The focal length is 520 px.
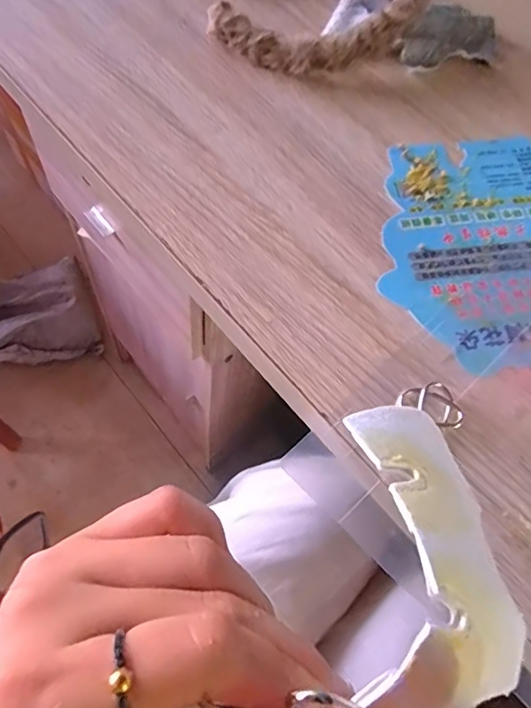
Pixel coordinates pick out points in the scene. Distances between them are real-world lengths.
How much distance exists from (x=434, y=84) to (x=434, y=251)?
147 mm

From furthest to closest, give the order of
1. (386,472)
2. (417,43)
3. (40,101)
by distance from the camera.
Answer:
(417,43)
(40,101)
(386,472)

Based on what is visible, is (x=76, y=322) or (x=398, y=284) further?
(x=76, y=322)

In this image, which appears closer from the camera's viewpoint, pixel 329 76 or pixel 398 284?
pixel 398 284

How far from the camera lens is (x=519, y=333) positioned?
317mm

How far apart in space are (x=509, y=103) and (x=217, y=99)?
0.21m

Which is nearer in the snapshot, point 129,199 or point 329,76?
point 129,199

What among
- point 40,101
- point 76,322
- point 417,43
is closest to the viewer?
point 40,101

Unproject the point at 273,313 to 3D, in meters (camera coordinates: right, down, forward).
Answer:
(0.004, -0.023, 0.304)

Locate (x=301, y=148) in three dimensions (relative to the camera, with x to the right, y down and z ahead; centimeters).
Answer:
(2.3, -13.9, 36.2)

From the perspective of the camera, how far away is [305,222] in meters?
0.34

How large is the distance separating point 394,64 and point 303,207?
155 millimetres

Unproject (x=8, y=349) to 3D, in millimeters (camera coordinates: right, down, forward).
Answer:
(-507, -9, 997)

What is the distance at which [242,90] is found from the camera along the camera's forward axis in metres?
0.38

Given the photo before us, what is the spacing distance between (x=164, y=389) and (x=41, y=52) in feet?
1.81

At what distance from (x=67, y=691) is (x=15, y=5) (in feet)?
1.58

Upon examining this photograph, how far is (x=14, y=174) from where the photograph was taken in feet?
4.11

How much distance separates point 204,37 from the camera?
39.7 cm

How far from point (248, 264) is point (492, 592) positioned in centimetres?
22.6

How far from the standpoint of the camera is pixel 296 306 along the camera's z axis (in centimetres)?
30.8

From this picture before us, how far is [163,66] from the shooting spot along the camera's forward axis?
1.268ft

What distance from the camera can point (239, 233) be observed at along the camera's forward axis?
12.84 inches

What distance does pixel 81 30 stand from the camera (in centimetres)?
40.3
